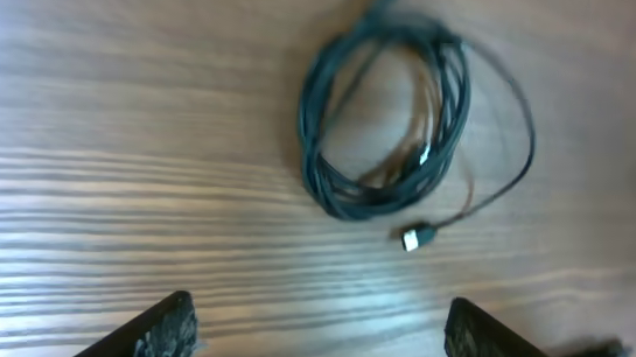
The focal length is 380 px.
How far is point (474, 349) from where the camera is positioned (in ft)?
0.25

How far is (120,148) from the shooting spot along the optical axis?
19.5 cm

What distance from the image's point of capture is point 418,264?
1.004ft

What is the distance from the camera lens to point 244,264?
24.1 cm

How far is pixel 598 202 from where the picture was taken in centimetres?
39.6

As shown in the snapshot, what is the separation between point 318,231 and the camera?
25.8 centimetres

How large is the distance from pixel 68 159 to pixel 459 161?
25.8 centimetres

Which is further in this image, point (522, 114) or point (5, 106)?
point (522, 114)

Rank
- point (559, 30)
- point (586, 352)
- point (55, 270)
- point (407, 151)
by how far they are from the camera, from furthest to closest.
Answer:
point (586, 352), point (559, 30), point (407, 151), point (55, 270)

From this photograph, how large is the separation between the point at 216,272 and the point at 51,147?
111 mm

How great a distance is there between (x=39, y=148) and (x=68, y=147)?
12 millimetres

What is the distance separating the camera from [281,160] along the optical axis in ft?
0.76

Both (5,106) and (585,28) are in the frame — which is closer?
(5,106)

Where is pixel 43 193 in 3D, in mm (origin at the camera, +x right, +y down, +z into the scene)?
(-134, 7, 186)

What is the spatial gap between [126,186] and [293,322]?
147 mm

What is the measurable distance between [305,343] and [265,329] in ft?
0.12

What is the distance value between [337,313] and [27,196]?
0.680 ft

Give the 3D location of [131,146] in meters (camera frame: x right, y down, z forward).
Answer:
(-0.096, -0.017, 0.196)

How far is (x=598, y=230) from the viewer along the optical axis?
41.1 centimetres

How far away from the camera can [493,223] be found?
332 mm

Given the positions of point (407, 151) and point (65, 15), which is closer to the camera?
point (65, 15)

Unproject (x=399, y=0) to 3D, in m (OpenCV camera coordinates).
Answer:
(0.052, -0.113, 0.238)

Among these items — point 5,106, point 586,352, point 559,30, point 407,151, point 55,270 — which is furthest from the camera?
point 586,352
